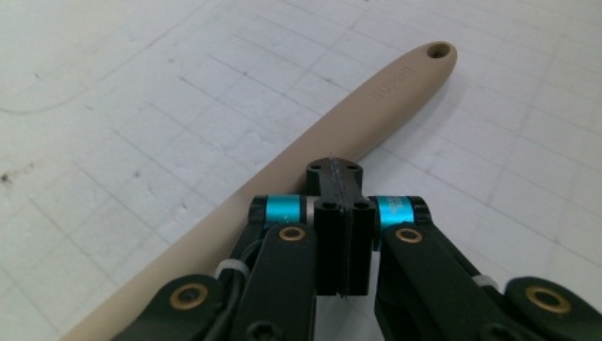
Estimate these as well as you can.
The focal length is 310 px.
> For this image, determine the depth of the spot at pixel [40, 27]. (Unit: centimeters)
about 17.1 cm
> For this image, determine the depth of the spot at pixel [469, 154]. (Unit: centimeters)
about 12.7 cm
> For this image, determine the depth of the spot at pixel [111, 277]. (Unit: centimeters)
about 10.4 cm
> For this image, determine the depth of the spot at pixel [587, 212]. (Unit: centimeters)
about 11.4 cm
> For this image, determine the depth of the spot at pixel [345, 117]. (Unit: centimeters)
about 10.8 cm
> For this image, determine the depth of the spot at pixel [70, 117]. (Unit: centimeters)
about 13.9 cm
